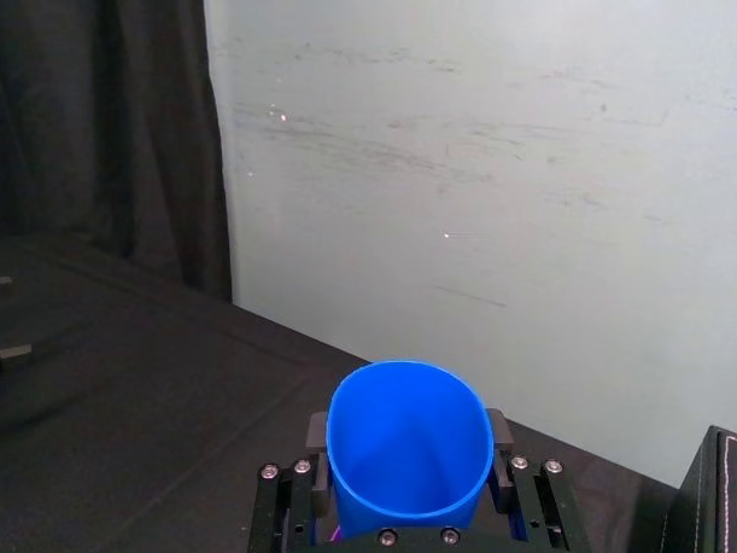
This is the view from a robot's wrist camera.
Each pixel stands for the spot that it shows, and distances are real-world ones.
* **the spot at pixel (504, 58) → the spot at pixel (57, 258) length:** 0.675m
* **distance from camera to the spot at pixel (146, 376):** 0.462m
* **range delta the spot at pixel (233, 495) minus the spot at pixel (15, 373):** -0.110m
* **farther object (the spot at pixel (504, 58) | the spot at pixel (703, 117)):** the spot at pixel (504, 58)
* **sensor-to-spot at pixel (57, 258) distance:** 0.686m
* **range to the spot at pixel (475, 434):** 0.169m
